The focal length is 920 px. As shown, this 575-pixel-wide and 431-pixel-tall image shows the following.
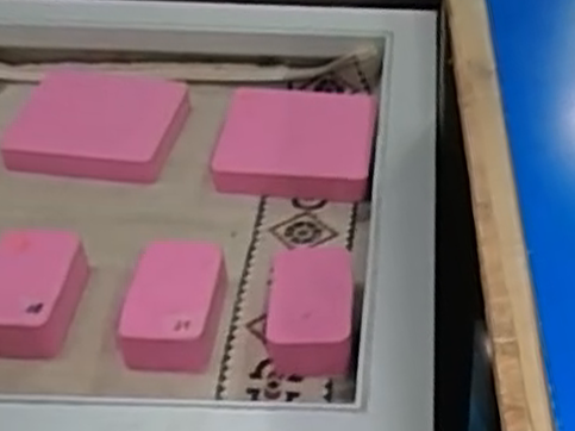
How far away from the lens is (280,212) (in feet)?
1.985

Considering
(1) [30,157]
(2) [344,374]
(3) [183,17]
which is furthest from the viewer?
(3) [183,17]

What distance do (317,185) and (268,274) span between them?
0.075m

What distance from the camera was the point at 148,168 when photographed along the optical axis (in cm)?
62.6

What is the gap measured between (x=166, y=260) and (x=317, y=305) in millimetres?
89

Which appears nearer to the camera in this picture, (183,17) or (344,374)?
(344,374)

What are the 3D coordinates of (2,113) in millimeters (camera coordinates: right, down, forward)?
(-196, -71, 687)

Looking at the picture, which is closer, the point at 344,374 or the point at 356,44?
the point at 344,374

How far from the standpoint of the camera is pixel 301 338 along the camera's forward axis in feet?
1.614

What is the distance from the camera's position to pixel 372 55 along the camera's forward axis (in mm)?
682

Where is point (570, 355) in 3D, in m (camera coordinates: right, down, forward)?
(0.082, 0.041, 0.257)

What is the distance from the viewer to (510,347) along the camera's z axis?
26.6 cm

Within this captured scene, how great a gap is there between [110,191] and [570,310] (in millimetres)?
415

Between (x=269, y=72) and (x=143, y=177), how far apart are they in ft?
0.460

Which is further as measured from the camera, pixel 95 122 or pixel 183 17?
pixel 183 17

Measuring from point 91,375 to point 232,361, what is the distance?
7.6 cm

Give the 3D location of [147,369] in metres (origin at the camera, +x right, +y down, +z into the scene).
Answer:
(-0.075, 0.084, 0.520)

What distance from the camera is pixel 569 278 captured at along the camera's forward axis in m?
0.278

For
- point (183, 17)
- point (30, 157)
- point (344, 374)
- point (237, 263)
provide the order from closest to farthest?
point (344, 374) < point (237, 263) < point (30, 157) < point (183, 17)

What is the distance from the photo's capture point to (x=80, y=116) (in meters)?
0.662

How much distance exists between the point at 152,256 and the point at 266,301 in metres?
0.070

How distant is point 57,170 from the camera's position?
63.9 cm

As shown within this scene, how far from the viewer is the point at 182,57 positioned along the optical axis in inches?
27.91
